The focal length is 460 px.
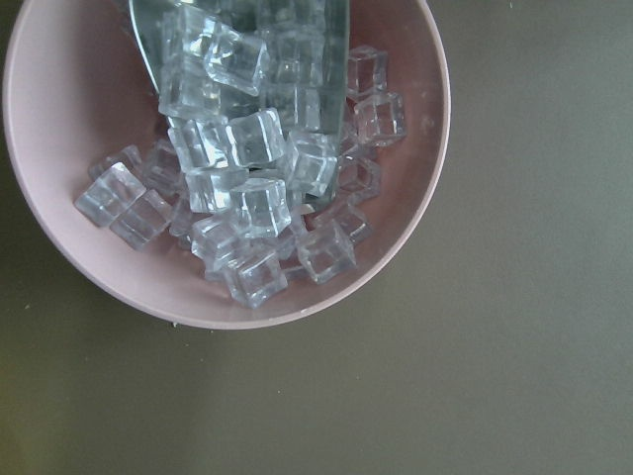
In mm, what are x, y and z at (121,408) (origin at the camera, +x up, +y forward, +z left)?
(-118, 314, 135)

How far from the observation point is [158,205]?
25.0cm

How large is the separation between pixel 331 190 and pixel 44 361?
0.784 ft

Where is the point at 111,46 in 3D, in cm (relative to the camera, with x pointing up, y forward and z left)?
(10.4, 25.0, 11.3)

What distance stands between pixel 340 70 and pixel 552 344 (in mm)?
241

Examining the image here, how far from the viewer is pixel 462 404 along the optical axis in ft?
1.047

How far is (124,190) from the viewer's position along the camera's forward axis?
0.239 meters

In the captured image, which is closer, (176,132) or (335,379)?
(176,132)

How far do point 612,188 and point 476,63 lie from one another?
4.95 inches

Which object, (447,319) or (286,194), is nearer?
(286,194)

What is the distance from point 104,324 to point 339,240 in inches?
7.26

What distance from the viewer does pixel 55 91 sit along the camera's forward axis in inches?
8.98

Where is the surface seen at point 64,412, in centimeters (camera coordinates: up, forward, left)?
(-12.1, 31.3, 17.4)

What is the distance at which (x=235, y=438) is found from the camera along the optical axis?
0.317 m

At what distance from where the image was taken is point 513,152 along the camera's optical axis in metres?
0.306

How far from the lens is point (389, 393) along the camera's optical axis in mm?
317

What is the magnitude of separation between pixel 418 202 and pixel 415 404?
0.170 m

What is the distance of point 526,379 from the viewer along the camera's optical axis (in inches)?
12.53

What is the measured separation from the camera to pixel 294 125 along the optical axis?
21.7 centimetres

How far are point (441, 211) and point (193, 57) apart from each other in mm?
183
